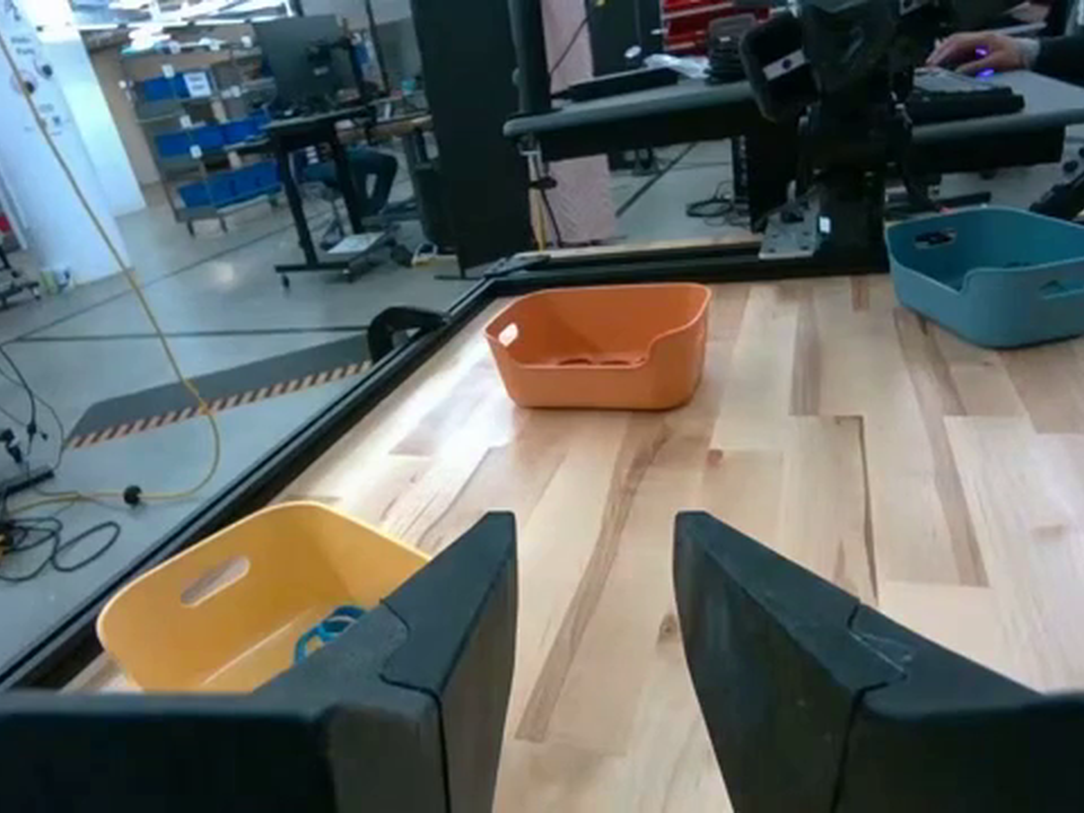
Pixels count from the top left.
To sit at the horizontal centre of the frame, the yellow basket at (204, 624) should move right.
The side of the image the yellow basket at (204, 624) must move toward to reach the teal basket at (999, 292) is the right.
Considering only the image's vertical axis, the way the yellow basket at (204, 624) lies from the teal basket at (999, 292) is down.
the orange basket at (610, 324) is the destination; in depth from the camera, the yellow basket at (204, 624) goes farther
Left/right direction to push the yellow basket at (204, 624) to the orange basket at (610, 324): right.
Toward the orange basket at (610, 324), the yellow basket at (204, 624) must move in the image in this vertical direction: up.
